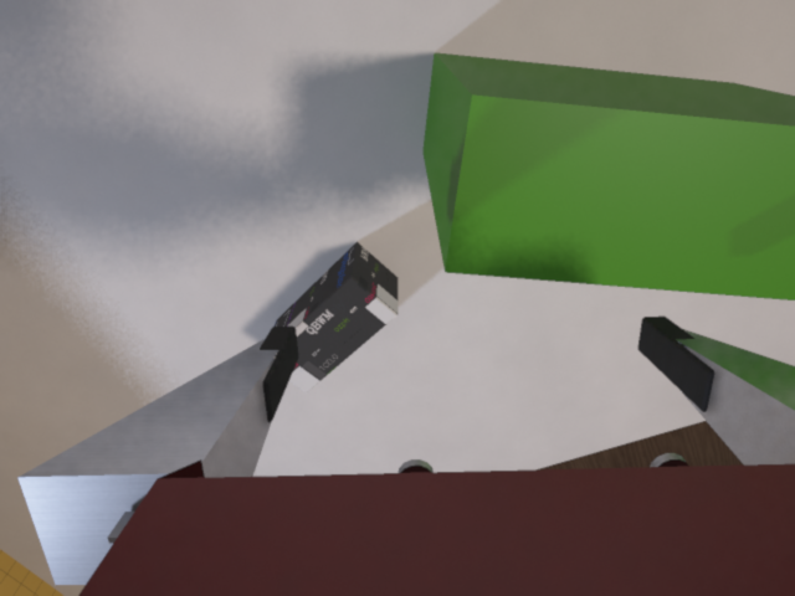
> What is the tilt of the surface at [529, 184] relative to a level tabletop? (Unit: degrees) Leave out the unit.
0
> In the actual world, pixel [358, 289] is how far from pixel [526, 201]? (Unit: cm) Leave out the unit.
14.7
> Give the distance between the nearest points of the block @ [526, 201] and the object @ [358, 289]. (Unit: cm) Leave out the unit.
6.8
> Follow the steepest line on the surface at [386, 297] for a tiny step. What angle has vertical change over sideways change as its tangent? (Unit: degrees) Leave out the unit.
89
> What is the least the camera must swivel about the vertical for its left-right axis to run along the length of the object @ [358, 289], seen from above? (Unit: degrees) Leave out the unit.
45
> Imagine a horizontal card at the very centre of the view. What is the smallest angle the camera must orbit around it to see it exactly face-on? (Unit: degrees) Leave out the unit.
30
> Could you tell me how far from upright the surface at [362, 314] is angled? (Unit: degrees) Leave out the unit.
90
